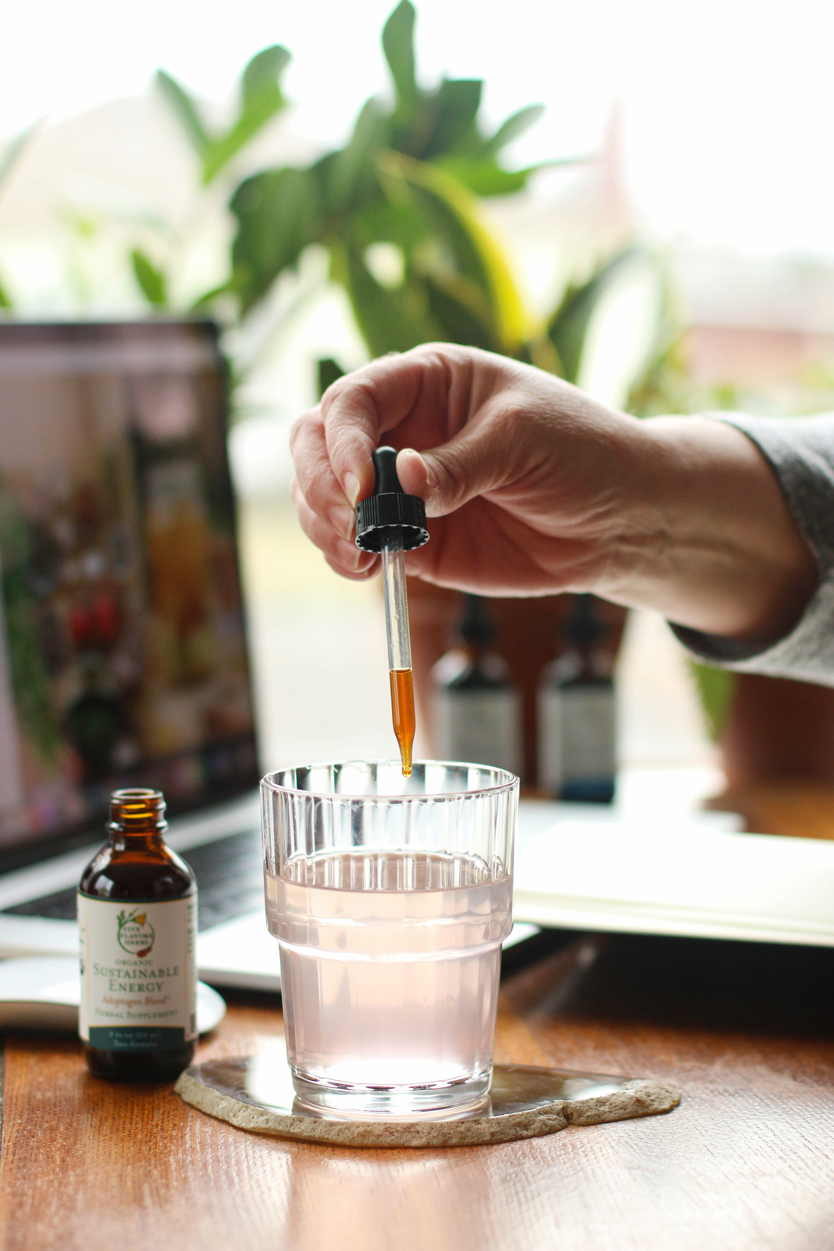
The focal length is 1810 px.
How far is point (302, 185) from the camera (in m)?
1.108
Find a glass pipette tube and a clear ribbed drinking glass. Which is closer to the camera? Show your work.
Glass pipette tube: pixel (398, 643), depth ≈ 58.7 cm
Clear ribbed drinking glass: pixel (389, 928), depth ≈ 53.0 cm
Depths: 53.0 < 58.7
Closer: clear ribbed drinking glass
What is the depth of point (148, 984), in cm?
56.8
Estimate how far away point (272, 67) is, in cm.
112.7
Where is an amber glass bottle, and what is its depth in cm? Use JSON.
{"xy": [138, 947], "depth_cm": 56.6}
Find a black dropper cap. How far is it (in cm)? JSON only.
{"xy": [389, 508], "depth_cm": 56.8}
